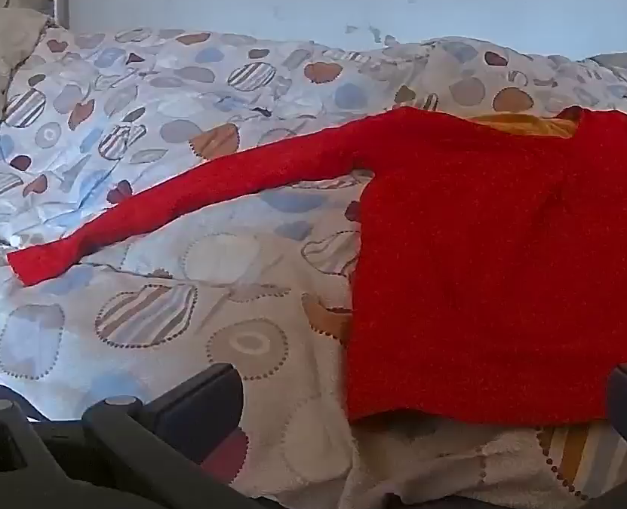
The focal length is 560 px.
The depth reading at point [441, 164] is 0.573 meters.
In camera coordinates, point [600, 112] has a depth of 0.689 meters.
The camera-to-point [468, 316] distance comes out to 0.326 meters.
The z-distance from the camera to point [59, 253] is 0.498 meters.
